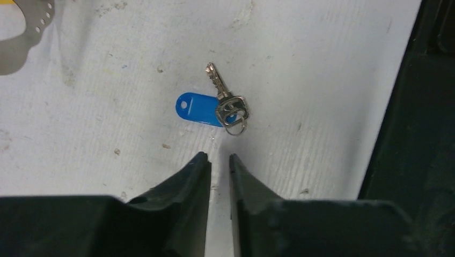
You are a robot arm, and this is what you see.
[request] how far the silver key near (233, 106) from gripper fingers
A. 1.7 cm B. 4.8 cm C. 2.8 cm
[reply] B
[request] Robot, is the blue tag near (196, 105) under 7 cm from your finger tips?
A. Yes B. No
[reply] A
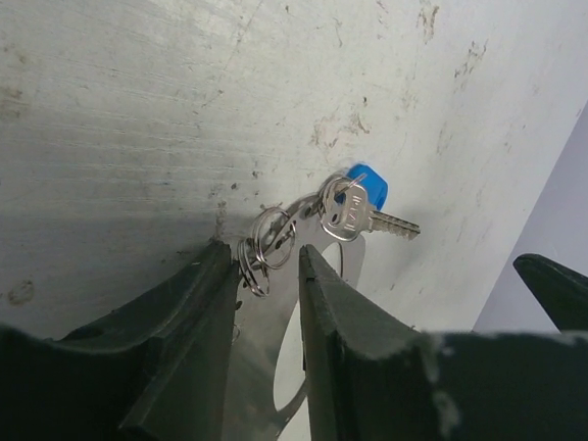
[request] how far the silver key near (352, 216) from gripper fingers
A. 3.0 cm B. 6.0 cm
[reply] B
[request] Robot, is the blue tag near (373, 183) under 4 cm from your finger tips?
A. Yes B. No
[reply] B
